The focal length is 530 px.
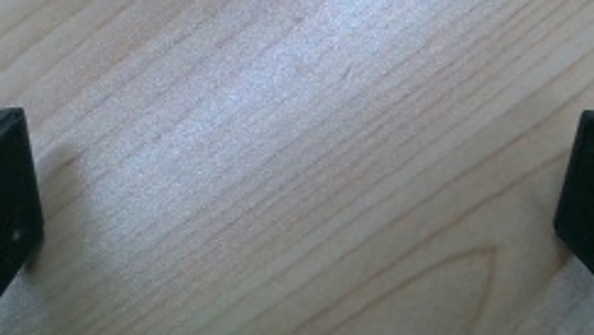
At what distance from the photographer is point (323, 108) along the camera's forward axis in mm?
106

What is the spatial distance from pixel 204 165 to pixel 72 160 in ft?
0.083

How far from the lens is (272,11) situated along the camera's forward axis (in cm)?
10.9

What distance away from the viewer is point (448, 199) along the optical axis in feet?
0.348

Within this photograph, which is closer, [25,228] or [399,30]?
[25,228]

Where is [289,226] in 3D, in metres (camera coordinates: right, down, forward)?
(-0.002, 0.011, 0.102)

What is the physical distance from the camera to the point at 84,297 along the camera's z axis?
3.78 inches

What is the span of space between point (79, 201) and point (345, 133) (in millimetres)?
53

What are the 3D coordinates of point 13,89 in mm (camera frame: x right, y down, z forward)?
(-56, -15, 100)

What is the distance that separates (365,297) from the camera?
0.101 meters

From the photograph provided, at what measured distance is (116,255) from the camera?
3.85 inches

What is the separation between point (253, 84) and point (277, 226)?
2.9cm

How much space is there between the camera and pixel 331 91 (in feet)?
0.352

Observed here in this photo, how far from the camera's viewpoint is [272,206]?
0.102 m

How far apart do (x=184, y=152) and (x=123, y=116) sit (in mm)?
14

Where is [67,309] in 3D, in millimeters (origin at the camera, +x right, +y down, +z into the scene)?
(-42, 26, 96)

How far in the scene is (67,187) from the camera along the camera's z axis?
99 millimetres

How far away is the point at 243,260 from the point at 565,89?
75 millimetres

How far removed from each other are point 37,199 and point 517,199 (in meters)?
0.091

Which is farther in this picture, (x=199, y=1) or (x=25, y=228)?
(x=199, y=1)
